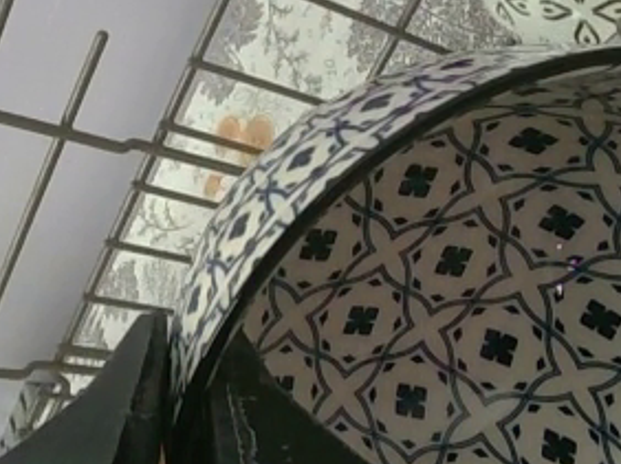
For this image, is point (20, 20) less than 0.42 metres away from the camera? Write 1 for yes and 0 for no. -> 0
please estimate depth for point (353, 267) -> 0.181 metres.
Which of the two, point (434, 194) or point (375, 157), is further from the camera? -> Point (434, 194).
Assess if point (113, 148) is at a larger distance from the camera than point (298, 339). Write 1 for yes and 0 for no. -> 1
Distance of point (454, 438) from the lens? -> 0.187 metres.
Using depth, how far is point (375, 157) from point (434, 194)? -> 0.068 metres.
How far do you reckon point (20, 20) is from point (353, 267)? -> 0.537 metres.
